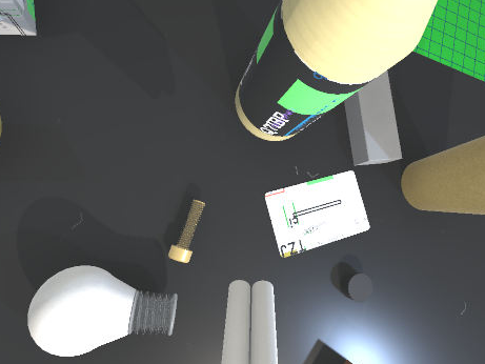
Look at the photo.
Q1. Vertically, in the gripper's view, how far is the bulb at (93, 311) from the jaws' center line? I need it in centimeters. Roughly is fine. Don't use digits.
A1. four centimetres down

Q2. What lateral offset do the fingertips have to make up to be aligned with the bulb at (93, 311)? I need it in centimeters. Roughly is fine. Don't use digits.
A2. nine centimetres left

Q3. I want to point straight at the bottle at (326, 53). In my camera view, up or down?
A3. up

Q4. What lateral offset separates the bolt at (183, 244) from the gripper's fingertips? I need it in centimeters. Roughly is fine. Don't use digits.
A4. five centimetres left

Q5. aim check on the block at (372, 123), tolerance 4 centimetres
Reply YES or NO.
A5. NO

